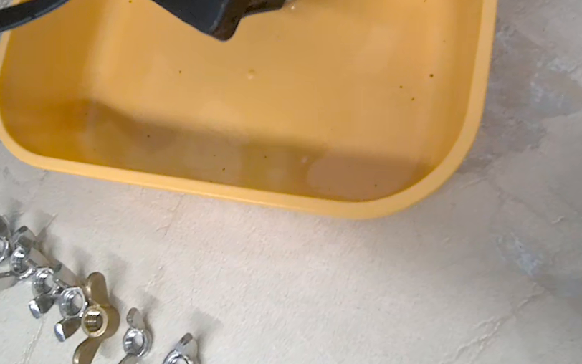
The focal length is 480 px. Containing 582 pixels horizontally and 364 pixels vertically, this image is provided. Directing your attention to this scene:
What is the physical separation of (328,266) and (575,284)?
0.381ft

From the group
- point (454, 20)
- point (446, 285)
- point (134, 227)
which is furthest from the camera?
point (134, 227)

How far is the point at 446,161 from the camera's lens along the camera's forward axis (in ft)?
0.638

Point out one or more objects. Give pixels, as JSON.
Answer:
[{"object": "yellow storage box", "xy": [461, 123]}]

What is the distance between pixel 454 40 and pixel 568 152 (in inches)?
3.06

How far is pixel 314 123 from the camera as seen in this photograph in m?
0.279

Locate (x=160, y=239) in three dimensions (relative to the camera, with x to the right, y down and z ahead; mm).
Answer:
(-78, 32, 285)

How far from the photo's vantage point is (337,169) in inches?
10.60

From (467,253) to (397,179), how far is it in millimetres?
49

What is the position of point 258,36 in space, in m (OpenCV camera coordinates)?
(-0.021, -0.084, 0.301)

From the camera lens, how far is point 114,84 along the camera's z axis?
1.030ft

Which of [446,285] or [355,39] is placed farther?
[355,39]

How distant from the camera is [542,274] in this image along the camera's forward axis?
9.39 inches

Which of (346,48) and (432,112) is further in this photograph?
(346,48)

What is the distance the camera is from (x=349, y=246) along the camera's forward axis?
0.261m

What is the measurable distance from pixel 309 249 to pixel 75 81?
7.15 inches

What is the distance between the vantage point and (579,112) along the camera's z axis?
9.98 inches

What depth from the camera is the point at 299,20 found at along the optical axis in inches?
11.69
